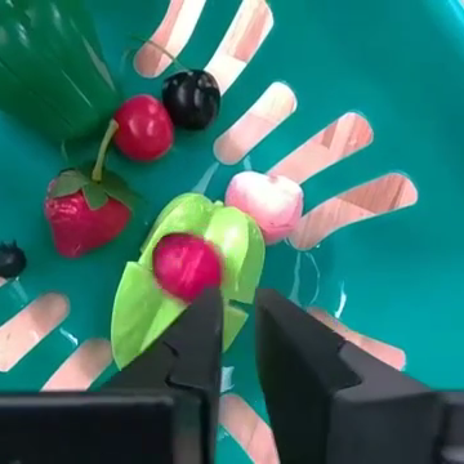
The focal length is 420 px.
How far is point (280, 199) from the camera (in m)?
0.166
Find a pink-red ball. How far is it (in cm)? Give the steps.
Location: (187, 263)
Endpoints: (157, 282), (213, 247)
Apparent span = sqrt((213 - 157)^2 + (282 - 247)^2) = 66 px
Physical span ≈ 2.2 cm
Distance = focal length * physical span / apparent span = 420 * 2.2 / 66 = 14.0 cm
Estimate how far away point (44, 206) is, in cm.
15.4
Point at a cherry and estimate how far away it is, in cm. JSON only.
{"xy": [142, 128], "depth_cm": 16.3}
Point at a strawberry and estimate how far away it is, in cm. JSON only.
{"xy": [85, 219], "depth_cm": 15.0}
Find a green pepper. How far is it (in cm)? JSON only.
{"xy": [38, 58], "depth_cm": 13.8}
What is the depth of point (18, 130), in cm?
17.0
